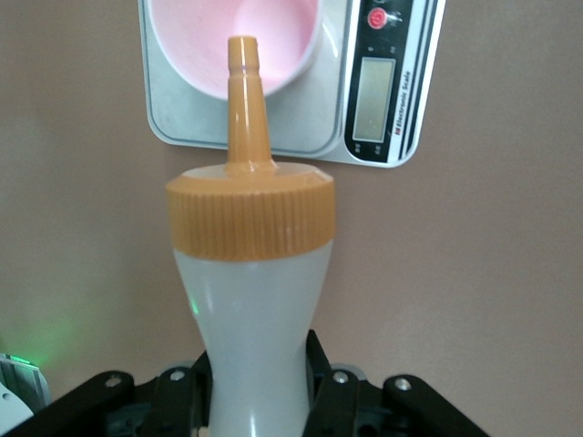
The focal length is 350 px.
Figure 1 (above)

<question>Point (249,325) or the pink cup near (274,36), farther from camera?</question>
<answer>The farther one is the pink cup near (274,36).</answer>
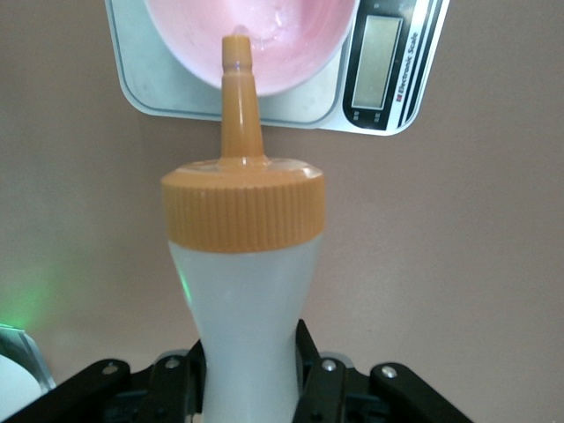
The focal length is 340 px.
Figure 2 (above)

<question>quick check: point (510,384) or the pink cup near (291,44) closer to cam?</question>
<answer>The pink cup near (291,44) is nearer the lens.</answer>
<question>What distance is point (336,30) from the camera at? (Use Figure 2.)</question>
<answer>194mm, roughly.</answer>
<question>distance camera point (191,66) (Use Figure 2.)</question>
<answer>Depth: 185mm.</answer>
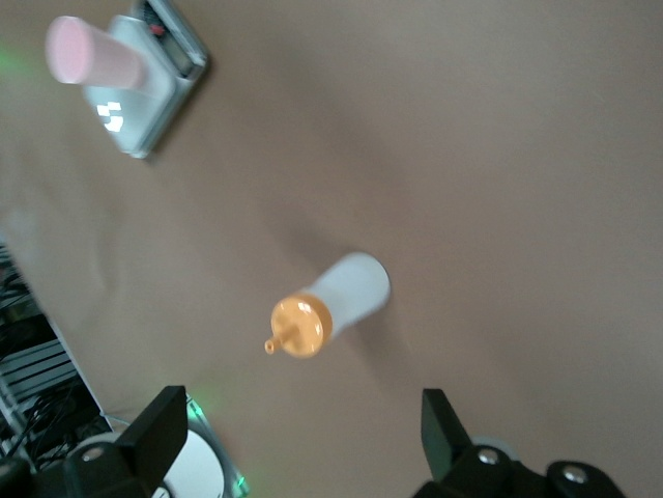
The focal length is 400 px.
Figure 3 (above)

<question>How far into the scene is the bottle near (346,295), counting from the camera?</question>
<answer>Close to 394mm.</answer>
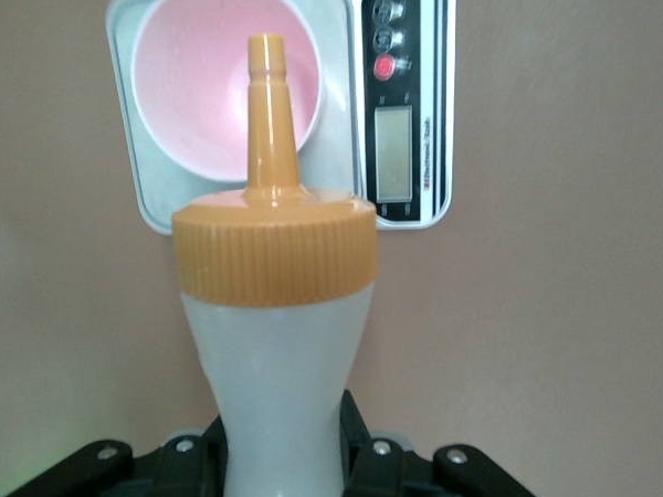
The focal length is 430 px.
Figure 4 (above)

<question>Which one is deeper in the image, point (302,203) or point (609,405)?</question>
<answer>Point (609,405) sits farther back.</answer>
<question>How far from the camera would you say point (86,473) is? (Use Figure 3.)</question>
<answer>Close to 98mm.</answer>
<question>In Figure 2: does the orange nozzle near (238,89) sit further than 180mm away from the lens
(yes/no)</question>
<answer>no</answer>
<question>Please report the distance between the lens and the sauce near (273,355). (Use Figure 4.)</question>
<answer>The sauce near (273,355) sits about 91mm away.</answer>
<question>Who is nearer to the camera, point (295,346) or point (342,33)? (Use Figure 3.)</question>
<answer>Point (295,346) is closer.</answer>
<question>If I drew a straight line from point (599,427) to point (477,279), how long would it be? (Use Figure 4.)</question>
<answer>About 145mm apart.</answer>
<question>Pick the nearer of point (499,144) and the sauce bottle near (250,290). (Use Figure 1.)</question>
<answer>The sauce bottle near (250,290).</answer>
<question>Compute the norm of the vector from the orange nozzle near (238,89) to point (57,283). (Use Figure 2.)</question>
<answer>Approximately 394mm.</answer>
